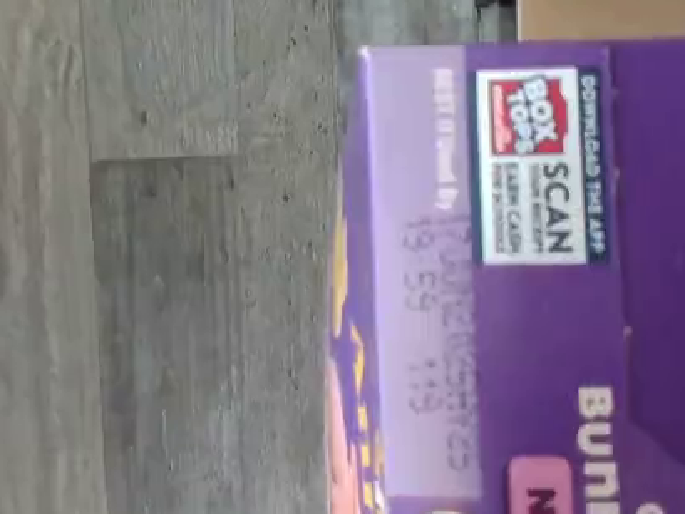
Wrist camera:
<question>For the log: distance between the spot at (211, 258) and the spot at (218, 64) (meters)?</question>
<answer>0.111 meters</answer>
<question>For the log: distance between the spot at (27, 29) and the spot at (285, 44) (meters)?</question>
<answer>0.146 meters</answer>
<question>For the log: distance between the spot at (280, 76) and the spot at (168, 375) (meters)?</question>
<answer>0.184 meters</answer>
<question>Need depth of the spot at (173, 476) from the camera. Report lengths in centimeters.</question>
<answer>57.7 centimeters</answer>
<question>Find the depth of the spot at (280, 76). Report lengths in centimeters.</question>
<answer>57.9 centimeters</answer>
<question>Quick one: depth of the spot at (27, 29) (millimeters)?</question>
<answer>564 millimeters</answer>
